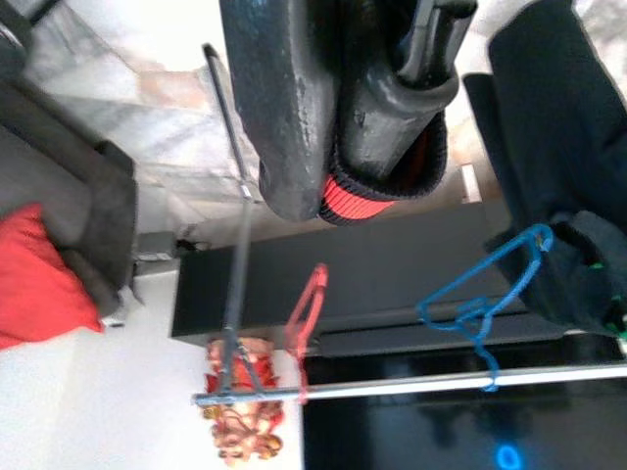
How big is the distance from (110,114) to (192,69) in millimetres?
316

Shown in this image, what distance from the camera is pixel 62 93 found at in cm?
107.5

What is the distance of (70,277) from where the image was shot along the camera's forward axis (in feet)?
3.048

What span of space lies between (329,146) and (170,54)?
1.103m

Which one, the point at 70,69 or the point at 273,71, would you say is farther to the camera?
the point at 70,69

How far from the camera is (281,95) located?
7.2cm

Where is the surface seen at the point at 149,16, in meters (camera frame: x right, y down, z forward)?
(-0.386, -0.528, 0.910)

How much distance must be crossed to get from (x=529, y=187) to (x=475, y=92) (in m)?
0.296

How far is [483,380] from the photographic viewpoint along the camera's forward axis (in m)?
0.602

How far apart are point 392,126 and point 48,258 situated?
1041 millimetres

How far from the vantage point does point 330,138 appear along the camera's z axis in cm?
6.7

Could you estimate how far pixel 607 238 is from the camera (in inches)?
21.87

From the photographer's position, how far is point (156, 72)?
3.411 feet

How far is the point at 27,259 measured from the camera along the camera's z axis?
34.45 inches

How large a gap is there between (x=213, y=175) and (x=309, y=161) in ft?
4.745

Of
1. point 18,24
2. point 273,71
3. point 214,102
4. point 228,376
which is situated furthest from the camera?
point 214,102

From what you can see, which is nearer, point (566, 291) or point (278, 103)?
point (278, 103)

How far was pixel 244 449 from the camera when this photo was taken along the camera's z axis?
4.438ft

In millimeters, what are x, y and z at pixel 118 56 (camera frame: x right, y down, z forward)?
(-501, -472, 991)

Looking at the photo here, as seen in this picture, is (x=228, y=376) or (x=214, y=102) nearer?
(x=228, y=376)

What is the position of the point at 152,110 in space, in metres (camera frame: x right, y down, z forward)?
(-0.478, -0.385, 1.149)

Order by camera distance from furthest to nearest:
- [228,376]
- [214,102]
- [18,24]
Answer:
[214,102], [228,376], [18,24]

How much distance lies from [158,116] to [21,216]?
48.1 cm
